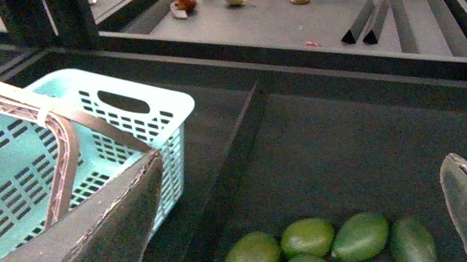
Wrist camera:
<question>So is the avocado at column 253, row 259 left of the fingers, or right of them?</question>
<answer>Left</answer>
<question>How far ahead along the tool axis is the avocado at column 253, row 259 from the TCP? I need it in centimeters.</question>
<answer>20.4 centimeters</answer>
